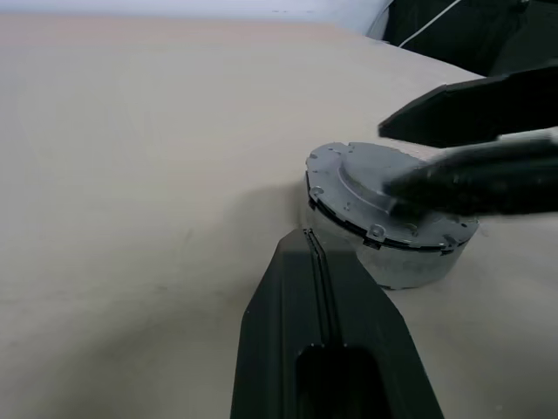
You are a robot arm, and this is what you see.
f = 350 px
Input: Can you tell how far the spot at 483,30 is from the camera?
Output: 79.5 cm.
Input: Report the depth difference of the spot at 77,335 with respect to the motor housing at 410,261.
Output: -2.0 cm.
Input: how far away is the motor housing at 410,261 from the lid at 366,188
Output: 3.7 cm.
